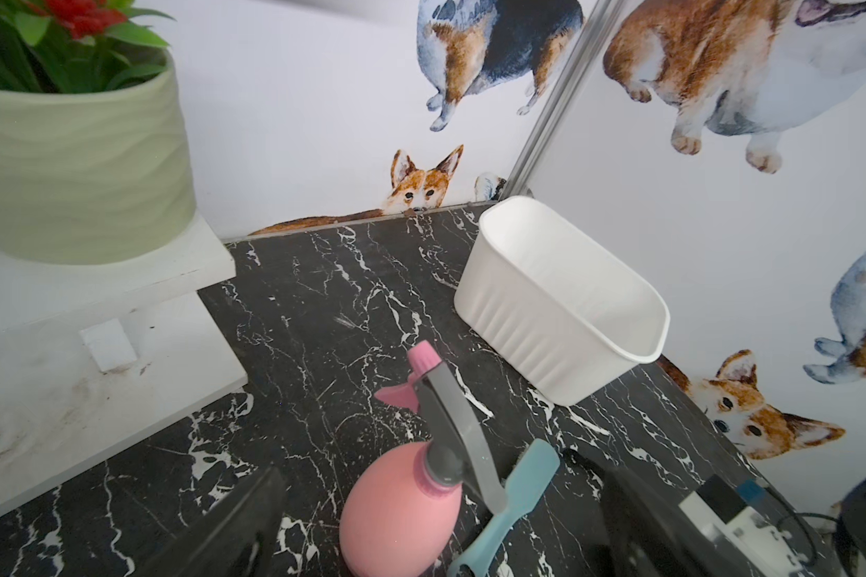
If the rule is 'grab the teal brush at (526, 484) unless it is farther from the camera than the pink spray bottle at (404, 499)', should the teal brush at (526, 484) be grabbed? No.
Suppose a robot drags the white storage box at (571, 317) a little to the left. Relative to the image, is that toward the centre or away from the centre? Toward the centre.
